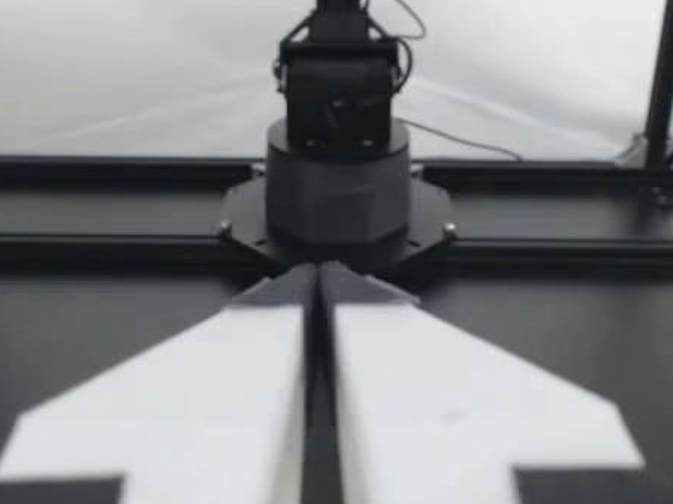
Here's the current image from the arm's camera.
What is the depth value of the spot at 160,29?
about 100.4 cm

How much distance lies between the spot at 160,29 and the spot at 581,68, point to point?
about 43.8 cm

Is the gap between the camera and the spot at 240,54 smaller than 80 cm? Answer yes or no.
no

